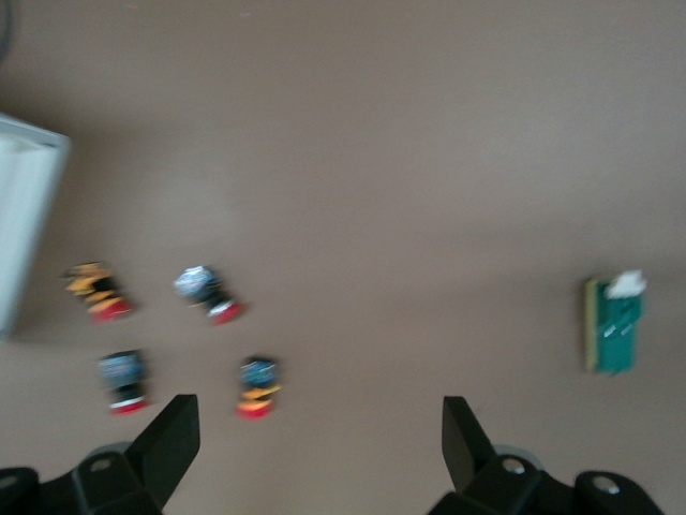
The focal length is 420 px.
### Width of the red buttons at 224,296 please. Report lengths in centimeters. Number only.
4.3

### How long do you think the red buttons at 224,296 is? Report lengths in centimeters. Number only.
8.6

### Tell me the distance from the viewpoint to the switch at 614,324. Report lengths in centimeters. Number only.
52.9

